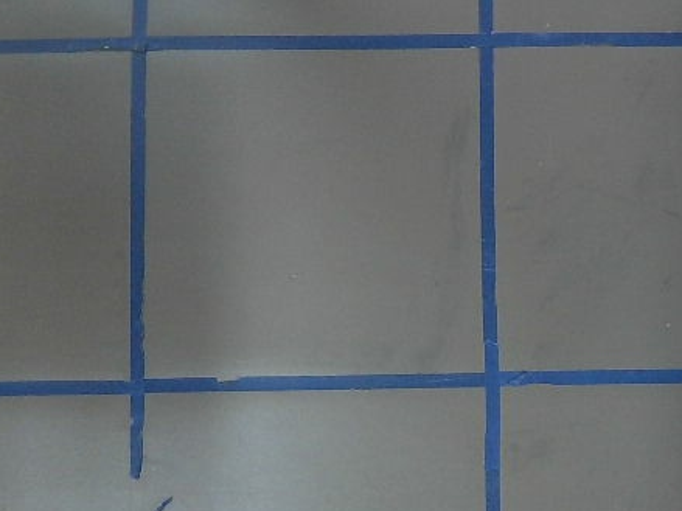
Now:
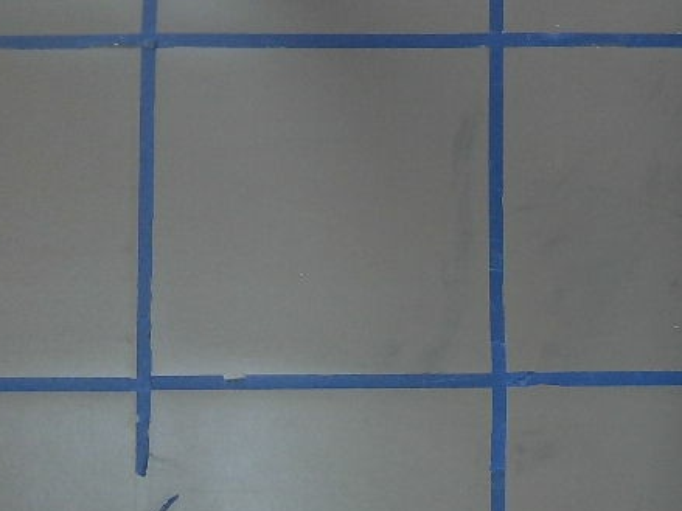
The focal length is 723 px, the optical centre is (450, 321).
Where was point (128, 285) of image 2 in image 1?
[121, 288]
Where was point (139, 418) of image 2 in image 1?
[133, 421]
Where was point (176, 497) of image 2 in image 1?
[170, 500]
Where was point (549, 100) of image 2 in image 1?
[539, 99]
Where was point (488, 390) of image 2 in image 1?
[482, 389]
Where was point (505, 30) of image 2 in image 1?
[495, 30]
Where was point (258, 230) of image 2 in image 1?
[250, 232]
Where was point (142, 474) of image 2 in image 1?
[136, 477]
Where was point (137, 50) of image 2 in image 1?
[127, 54]
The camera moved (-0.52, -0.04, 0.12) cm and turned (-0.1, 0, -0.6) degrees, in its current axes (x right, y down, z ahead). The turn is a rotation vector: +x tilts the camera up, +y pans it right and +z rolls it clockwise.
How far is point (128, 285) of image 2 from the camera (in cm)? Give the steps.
Same point in image 1: (121, 288)
Lens distortion: small
Corrected for the turn = (121, 288) rotated by (0.1, 0, 0.6) degrees = (121, 283)
Disparity in x = 121 − 128 = -7 px, too small to triangulate
Depth ≈ 50.4 cm
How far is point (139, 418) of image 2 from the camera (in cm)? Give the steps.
Same point in image 1: (133, 421)
Lens distortion: small
Corrected for the turn = (133, 421) rotated by (0.1, 0, 0.6) degrees = (132, 416)
Disparity in x = 132 − 139 = -7 px, too small to triangulate
Depth ≈ 50.2 cm
